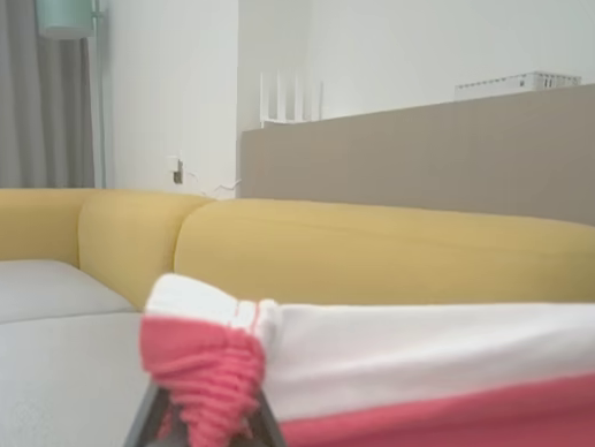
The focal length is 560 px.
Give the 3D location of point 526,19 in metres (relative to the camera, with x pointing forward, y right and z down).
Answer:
(1.448, 0.504, -0.450)

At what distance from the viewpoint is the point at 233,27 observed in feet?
6.469

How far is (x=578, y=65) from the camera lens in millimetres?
1347

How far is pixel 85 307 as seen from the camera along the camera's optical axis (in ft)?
5.123

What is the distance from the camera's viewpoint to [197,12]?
7.228 feet

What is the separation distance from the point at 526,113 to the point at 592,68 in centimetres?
32.0

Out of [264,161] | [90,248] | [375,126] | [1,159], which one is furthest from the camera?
[1,159]

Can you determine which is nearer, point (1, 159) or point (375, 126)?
point (375, 126)

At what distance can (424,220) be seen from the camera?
966 mm

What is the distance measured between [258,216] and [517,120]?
55.1cm

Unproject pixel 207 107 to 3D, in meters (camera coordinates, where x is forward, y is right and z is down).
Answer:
(2.143, -0.336, -0.421)

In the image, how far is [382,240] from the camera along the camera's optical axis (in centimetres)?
97.3

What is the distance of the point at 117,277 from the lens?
81.67 inches

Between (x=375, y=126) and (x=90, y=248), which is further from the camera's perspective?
(x=90, y=248)

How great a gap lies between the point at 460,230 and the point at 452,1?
37.09 inches

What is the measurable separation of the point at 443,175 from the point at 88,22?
245.7cm

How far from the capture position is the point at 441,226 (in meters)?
0.922

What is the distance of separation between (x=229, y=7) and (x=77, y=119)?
77.58 inches

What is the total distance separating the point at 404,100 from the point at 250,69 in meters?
0.530

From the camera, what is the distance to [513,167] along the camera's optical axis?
1.124m

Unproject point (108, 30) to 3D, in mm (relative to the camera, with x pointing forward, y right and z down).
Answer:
(3172, -1043, -1061)

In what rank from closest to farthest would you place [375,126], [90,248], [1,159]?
1. [375,126]
2. [90,248]
3. [1,159]
